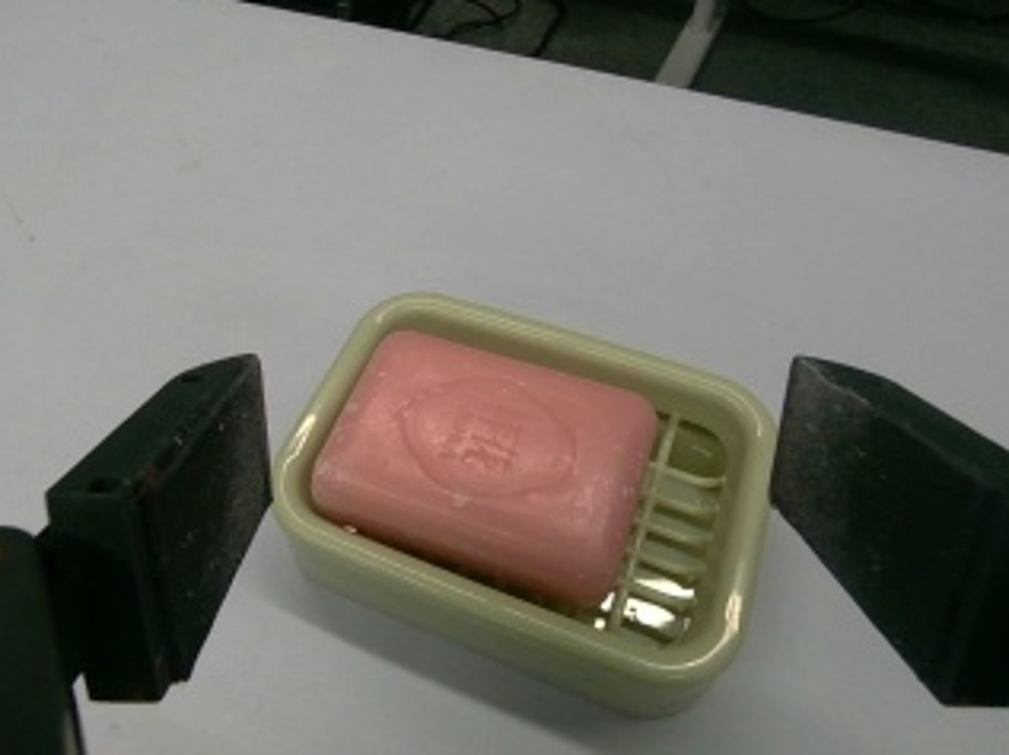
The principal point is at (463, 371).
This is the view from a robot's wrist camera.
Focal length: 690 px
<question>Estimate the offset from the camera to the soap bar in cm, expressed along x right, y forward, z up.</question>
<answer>(0.4, 16.5, -2.2)</answer>
